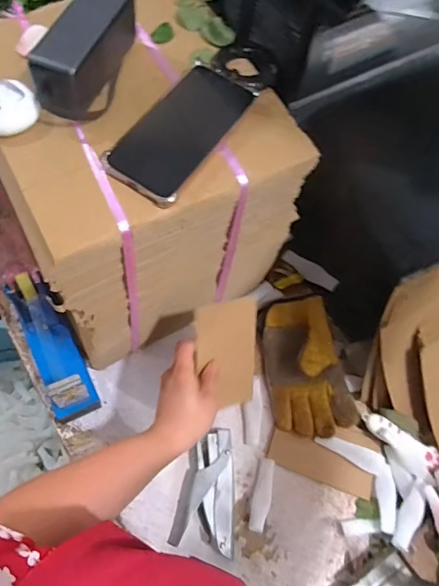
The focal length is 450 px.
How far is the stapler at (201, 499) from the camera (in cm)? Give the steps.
Edge pixels: (230, 431), (206, 540)
Physical size: about 14.2 cm
Size in the image = sqrt((230 - 206)^2 + (540 - 431)^2) = 112 px
Depth = focal length * physical size / size in the image = 450 * 14.2 / 112 = 57.1 cm
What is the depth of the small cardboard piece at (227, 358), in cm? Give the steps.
Edge pixels: (224, 302), (231, 406)
Physical size: about 12.2 cm
Size in the image = sqrt((231 - 224)^2 + (406 - 302)^2) = 104 px
Depth = focal length * physical size / size in the image = 450 * 12.2 / 104 = 52.8 cm
